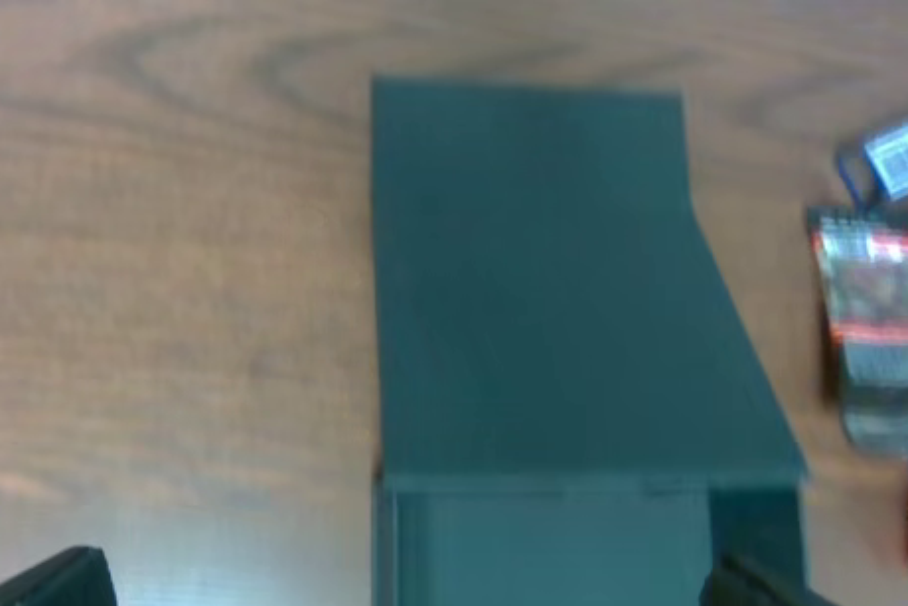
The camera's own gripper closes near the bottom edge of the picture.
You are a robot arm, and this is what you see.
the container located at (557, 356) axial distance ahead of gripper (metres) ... 0.217
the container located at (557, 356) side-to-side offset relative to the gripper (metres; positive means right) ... +0.078
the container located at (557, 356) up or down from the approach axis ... down
